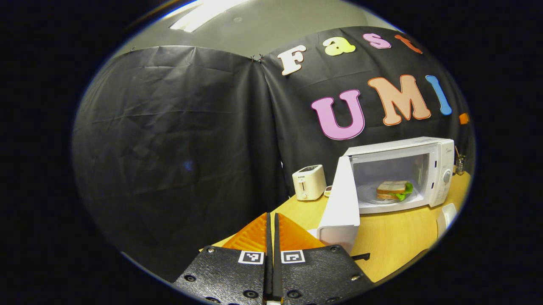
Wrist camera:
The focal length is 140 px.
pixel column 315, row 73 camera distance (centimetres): 67.9
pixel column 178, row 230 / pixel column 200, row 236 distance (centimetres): 10.3
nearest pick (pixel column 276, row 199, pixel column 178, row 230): pixel column 178, row 230
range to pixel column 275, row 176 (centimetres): 85.4
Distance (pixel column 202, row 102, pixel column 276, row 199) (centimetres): 76.6
